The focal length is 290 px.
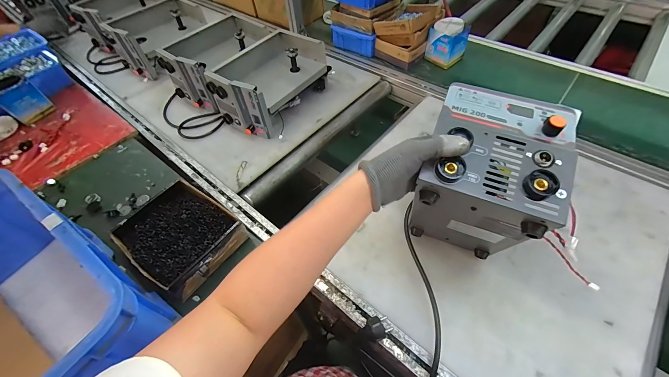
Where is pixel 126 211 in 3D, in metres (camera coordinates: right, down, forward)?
(-0.468, 0.051, 0.655)

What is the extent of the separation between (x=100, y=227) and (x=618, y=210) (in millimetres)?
1088

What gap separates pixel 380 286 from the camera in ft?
1.750

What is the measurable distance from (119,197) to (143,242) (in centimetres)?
19.5

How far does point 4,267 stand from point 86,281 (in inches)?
6.67

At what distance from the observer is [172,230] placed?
565 millimetres

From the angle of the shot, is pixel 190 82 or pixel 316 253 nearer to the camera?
pixel 316 253

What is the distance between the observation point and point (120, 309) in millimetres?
325

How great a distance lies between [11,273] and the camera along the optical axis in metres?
0.549

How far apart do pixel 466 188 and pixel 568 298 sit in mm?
362

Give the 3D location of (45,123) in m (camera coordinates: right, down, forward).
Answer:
(-0.843, -0.188, 0.849)

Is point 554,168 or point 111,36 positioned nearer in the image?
point 554,168

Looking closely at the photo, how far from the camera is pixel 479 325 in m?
0.489

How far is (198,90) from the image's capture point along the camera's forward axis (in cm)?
81.7

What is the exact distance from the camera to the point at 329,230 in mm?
332

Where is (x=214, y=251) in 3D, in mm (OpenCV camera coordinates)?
(-216, 113, 522)

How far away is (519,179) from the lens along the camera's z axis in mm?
324

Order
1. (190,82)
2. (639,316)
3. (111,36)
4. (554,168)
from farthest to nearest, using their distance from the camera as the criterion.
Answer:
(111,36) → (190,82) → (639,316) → (554,168)

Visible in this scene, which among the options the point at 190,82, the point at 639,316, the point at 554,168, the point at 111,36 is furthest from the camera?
the point at 111,36

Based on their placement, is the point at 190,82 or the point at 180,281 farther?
the point at 190,82

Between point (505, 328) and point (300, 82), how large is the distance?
72.0cm

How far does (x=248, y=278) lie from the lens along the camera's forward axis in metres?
0.314

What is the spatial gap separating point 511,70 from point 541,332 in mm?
730
